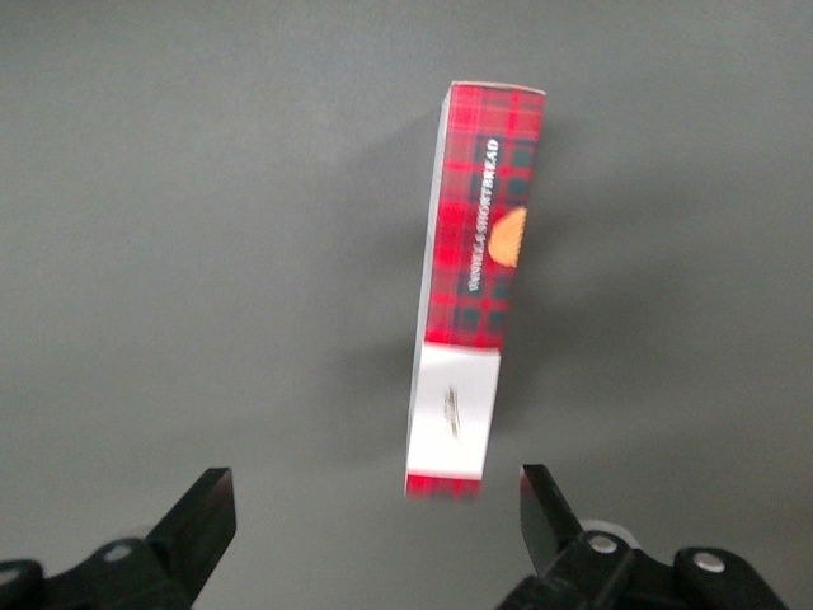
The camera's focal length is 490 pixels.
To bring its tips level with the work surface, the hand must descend 18.4 centimetres.
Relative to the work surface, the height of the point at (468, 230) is 9.9 centimetres.
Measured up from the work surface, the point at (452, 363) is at 9.6 centimetres.
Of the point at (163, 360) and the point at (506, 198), the point at (163, 360) is lower.
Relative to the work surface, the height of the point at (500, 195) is 10.0 centimetres.
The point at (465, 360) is 9.6 centimetres above the work surface.
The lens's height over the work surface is 32.4 centimetres.
